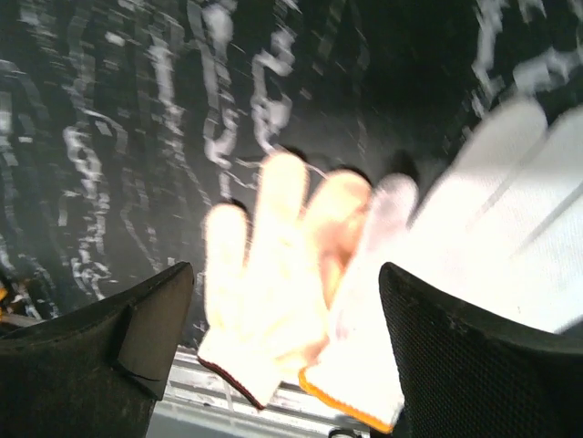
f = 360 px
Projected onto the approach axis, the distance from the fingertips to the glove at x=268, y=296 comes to 48 millimeters.
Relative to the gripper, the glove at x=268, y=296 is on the left.
